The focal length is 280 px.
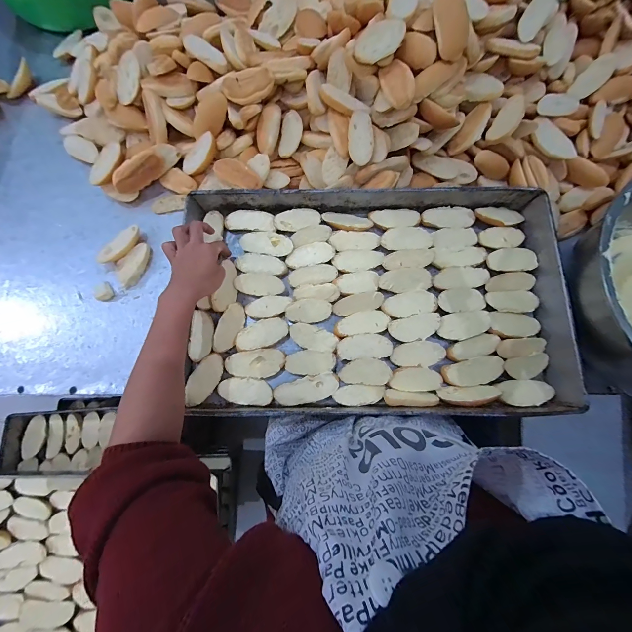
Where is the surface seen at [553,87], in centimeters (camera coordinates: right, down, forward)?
(44.5, -42.9, 51.8)

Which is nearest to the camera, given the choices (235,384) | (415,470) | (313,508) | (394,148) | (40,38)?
(313,508)

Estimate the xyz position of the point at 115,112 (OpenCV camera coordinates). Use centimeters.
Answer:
(-36.7, -37.3, 50.5)

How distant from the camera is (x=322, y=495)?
0.702ft

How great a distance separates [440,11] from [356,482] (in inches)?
25.49

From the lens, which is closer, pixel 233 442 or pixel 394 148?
pixel 394 148

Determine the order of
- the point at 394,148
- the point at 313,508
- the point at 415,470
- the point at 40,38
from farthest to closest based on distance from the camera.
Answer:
the point at 40,38
the point at 394,148
the point at 415,470
the point at 313,508

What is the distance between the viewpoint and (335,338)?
1.516 ft

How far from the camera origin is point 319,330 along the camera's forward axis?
1.536ft

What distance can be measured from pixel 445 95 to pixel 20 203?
82.4 cm

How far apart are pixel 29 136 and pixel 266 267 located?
1.951ft

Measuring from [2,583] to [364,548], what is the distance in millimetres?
796

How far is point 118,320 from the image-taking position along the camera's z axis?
49.3cm

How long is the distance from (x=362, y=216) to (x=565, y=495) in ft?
1.52

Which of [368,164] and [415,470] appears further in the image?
[368,164]

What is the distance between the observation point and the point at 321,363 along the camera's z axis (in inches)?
18.03

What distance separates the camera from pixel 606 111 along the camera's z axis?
20.70 inches

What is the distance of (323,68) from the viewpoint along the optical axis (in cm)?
48.5

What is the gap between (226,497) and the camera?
0.65 m

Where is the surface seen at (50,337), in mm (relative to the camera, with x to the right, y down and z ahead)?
(-468, 38, 487)

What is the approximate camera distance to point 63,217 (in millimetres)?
551

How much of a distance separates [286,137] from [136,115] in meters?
0.29

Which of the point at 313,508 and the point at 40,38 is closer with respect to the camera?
the point at 313,508
